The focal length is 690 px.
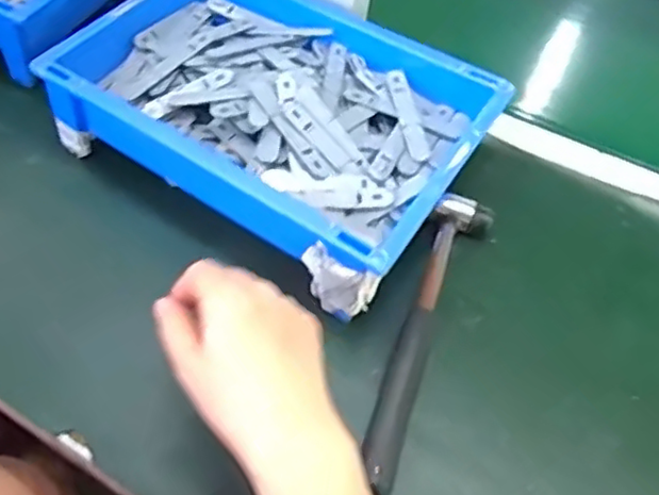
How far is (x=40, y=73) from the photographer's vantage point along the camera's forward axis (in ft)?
1.58

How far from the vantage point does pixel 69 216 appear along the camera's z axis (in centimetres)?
53.9

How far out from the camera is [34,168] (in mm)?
537

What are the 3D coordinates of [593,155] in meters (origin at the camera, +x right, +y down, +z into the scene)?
(0.229, -0.082, 0.628)

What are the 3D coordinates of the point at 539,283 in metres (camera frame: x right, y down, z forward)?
(0.156, 0.025, 0.543)

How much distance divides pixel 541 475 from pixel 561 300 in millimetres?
145

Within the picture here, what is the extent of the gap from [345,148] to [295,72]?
7.4cm

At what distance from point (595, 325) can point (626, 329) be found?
2.1 cm

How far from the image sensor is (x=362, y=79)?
55.2 cm

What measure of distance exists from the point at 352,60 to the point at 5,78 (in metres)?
0.31

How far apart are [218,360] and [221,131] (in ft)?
0.76

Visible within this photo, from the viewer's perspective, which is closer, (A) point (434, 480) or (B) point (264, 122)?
(A) point (434, 480)

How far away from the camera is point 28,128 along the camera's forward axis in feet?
1.81

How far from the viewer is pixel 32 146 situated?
1.784 ft

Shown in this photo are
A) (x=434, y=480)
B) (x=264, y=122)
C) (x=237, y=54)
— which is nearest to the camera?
(x=434, y=480)

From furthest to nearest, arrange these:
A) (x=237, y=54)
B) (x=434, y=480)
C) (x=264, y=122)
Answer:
(x=237, y=54)
(x=264, y=122)
(x=434, y=480)

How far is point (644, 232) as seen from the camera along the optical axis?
57.8 cm

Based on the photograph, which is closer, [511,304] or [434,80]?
[511,304]

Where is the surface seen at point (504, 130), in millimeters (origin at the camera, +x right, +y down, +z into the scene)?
(150, -103, 610)

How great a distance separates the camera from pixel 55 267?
537 mm

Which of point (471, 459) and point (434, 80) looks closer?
point (471, 459)

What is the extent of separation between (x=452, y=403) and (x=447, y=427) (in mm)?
16

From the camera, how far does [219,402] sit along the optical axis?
0.34 m
